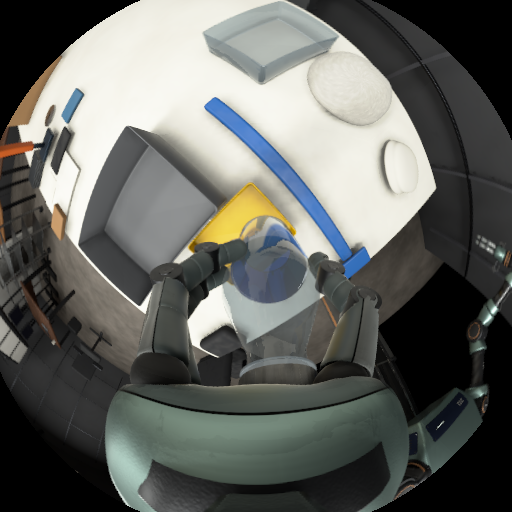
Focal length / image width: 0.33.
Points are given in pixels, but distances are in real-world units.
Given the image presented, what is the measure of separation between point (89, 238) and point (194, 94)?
497 mm

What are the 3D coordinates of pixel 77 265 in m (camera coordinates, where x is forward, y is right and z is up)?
(1.300, -2.294, -0.122)

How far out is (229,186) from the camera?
378mm

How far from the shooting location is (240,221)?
1.362 ft

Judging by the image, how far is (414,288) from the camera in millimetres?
1594

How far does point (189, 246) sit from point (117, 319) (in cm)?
238.9

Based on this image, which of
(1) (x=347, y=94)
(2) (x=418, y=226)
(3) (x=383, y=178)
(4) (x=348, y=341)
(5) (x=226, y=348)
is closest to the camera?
(4) (x=348, y=341)

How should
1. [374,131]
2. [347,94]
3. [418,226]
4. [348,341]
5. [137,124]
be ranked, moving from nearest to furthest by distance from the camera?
[348,341] < [347,94] < [137,124] < [374,131] < [418,226]

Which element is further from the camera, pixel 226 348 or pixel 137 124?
pixel 226 348

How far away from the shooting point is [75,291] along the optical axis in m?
1.502

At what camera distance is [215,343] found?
57.0 centimetres

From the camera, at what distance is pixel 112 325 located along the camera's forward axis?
177.9 centimetres

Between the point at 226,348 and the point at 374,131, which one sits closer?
the point at 374,131

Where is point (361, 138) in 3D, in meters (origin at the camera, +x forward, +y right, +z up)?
(0.313, 0.282, 0.314)

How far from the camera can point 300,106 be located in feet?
0.934

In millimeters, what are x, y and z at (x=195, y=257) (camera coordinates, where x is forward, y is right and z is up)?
(89, -33, -1)

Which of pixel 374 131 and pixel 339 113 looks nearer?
pixel 339 113

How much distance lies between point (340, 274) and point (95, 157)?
2.207 feet

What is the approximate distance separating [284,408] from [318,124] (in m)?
0.473

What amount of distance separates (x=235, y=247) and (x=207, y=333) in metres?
0.625

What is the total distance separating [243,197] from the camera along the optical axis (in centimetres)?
38.8

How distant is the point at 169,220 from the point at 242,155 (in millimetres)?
250

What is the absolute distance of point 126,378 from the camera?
2661 millimetres
